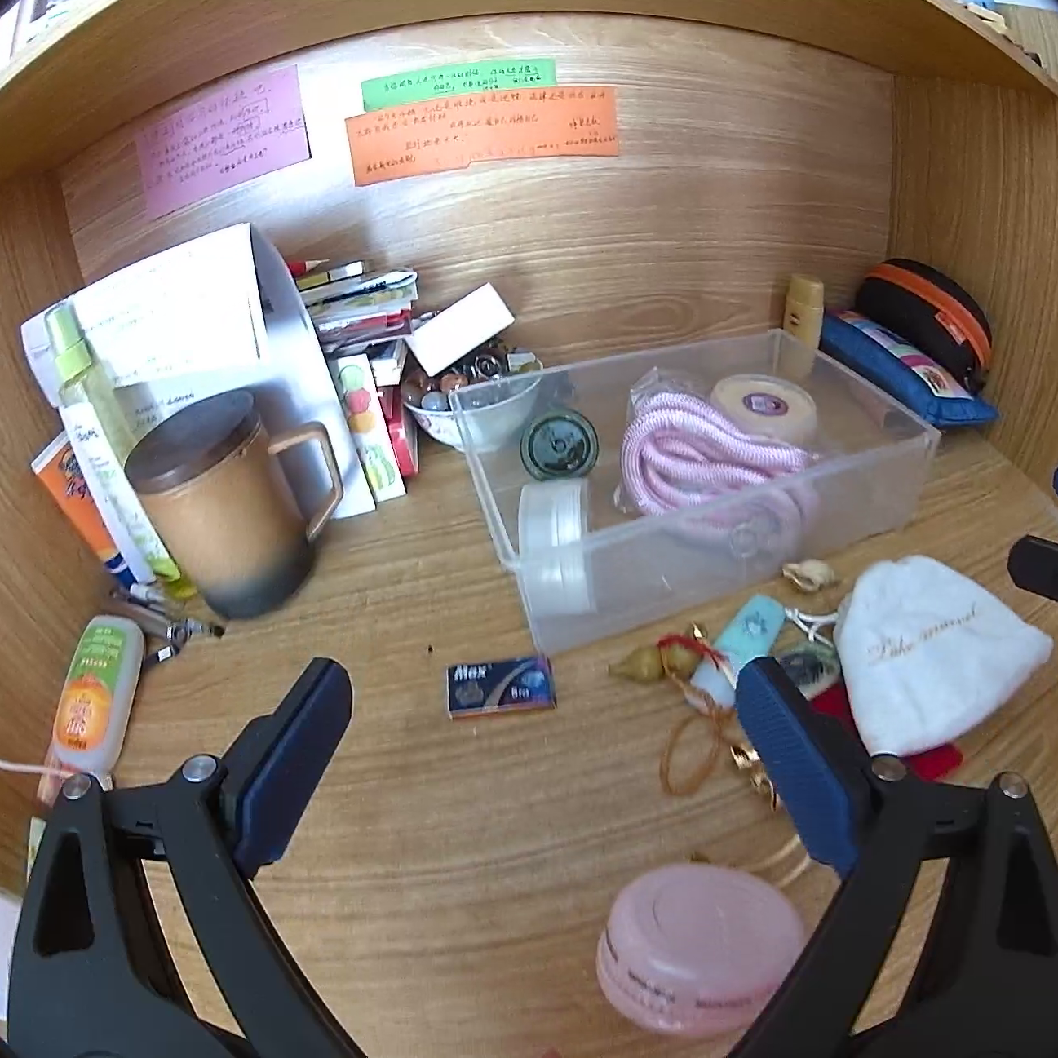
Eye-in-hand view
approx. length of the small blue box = 4.8 cm.
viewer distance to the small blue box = 21.7 cm.
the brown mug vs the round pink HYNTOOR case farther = The brown mug.
